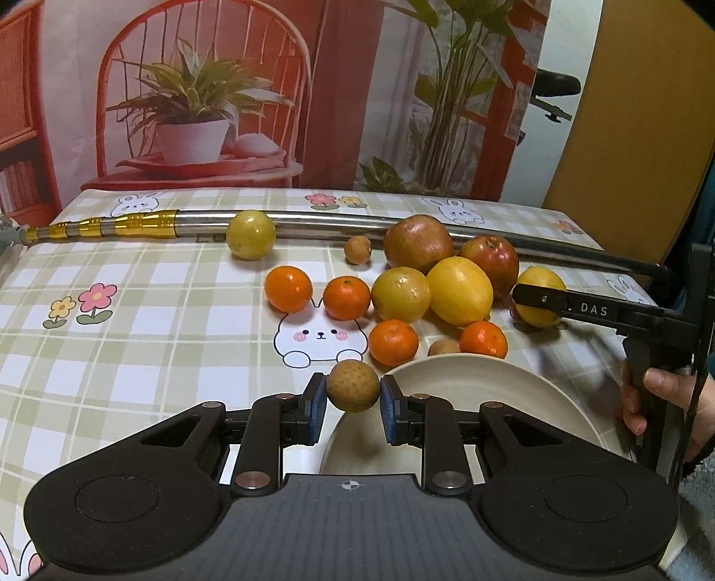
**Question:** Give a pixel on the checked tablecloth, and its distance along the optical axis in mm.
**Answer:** (134, 349), 199 millimeters

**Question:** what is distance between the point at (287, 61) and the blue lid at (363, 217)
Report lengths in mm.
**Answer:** not in the image

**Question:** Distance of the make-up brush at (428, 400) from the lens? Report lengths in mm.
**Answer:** not in view

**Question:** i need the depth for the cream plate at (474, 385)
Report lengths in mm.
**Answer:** 209

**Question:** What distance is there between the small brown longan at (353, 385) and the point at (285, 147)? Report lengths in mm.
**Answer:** 537

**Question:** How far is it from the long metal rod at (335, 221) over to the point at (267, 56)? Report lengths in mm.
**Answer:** 357

